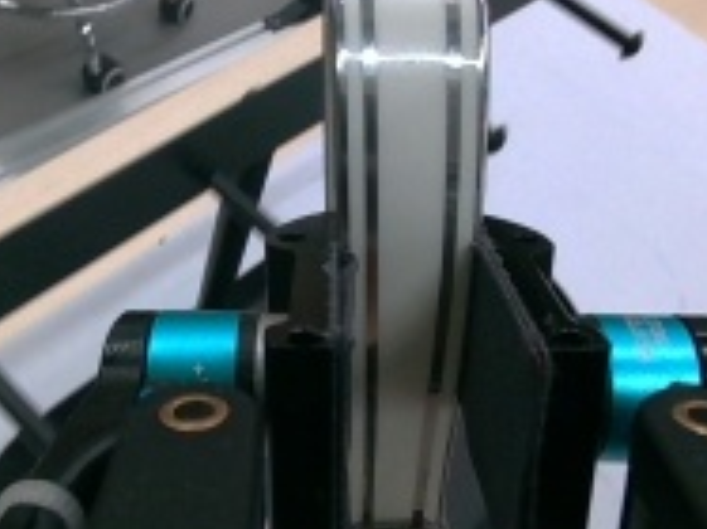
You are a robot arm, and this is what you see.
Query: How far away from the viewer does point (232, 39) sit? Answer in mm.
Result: 1371 millimeters
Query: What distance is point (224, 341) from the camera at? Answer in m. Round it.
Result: 0.09 meters
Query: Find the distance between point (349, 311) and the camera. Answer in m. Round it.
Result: 0.09 meters
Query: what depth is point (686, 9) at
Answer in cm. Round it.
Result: 63 centimeters
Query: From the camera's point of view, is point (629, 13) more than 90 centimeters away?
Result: no
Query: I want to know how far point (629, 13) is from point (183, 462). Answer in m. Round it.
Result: 0.59 meters
